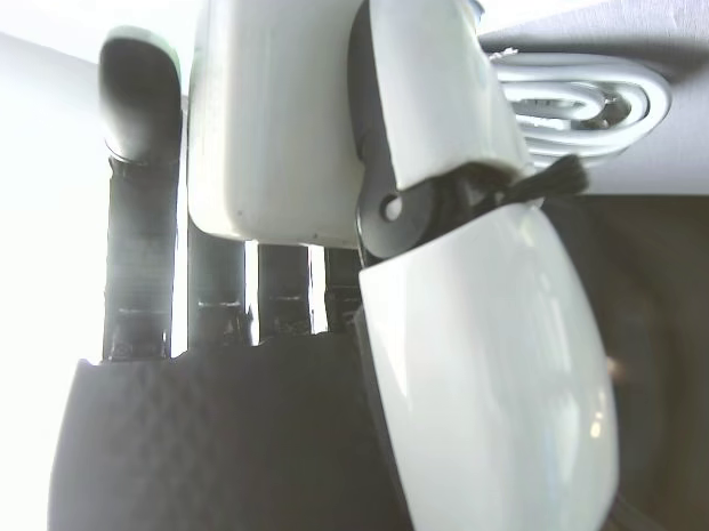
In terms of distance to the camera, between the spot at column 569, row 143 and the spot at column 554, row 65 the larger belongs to the spot at column 569, row 143.
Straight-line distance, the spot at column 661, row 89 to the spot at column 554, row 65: 5.7 centimetres.
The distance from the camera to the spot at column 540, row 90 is 17.3 centimetres.
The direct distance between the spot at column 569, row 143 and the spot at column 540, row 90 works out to 4.7 centimetres.
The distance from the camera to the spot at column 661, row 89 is 16.8 centimetres.
